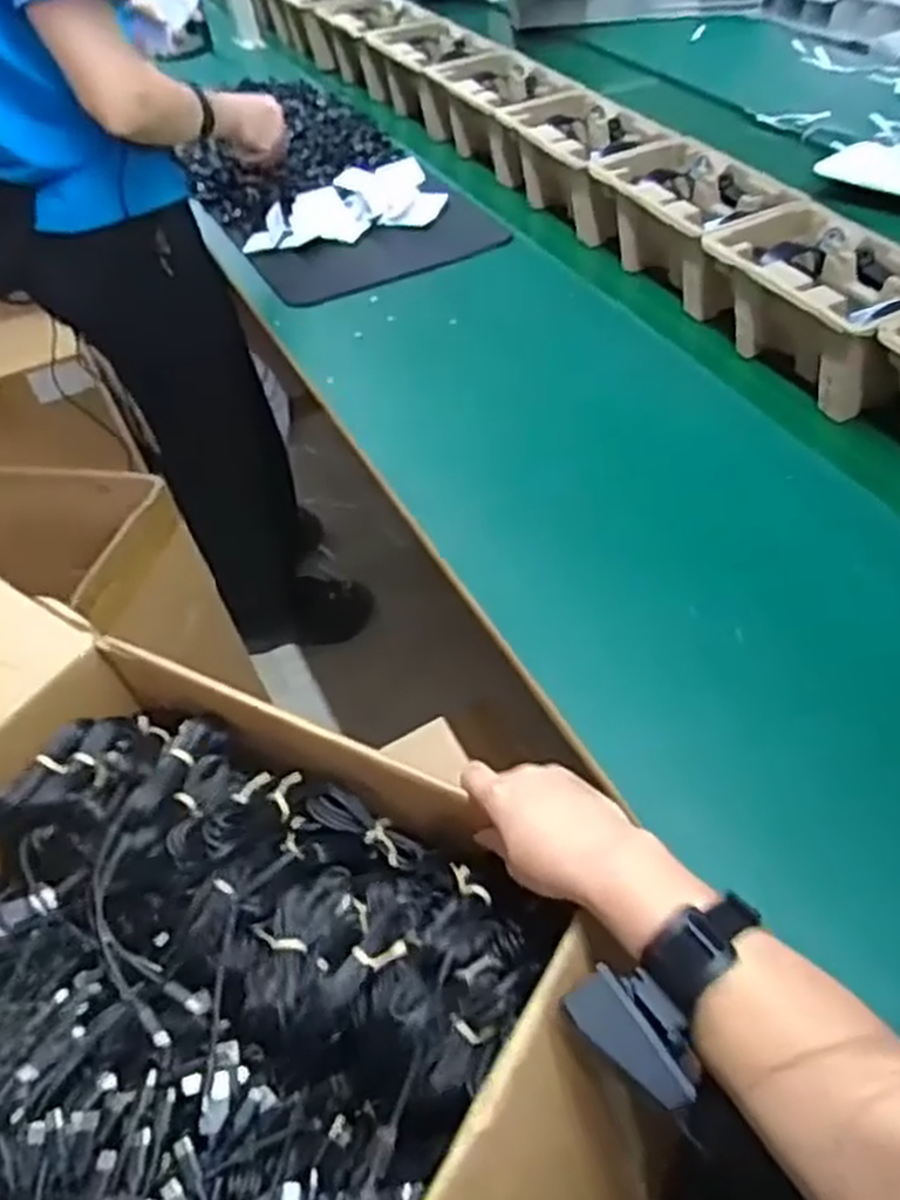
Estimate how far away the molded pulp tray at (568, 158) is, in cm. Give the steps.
Edges: (502, 116), (674, 134)
True span ≈ 22.6 cm
Apparent span = √((674 - 502)² + (134 - 116)²) = 173 px
Focal length ≈ 900 px
Distance = focal length × true span / apparent span = 900 × 22.6 / 173 = 117.6 cm
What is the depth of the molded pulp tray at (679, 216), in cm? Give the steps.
Edges: (592, 170), (800, 199)
True span ≈ 24.3 cm
Apparent span = √((800 - 592)² + (199 - 170)²) = 210 px
Distance = focal length × true span / apparent span = 900 × 24.3 / 210 = 104.1 cm
